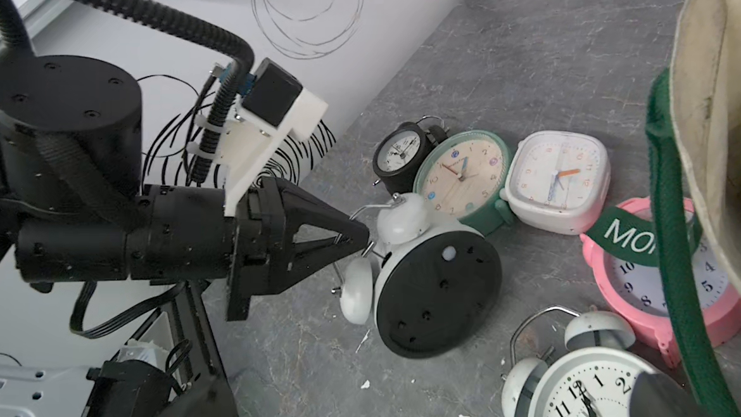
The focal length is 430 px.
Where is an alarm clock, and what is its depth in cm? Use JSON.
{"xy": [560, 173], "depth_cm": 42.0}
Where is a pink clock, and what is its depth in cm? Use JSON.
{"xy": [631, 284], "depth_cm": 33.4}
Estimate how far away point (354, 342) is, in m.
0.47
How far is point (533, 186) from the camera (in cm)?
42.6
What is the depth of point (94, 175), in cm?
21.0
